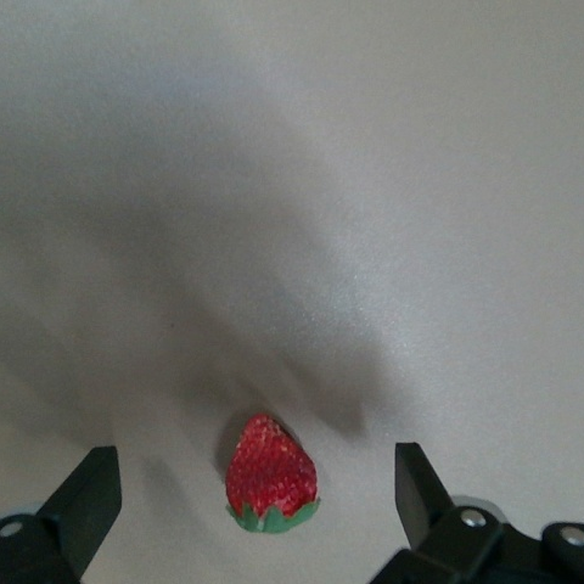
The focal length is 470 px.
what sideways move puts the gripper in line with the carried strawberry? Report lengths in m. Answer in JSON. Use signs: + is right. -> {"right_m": 0.005}
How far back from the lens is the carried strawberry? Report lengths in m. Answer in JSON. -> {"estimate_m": 0.150}
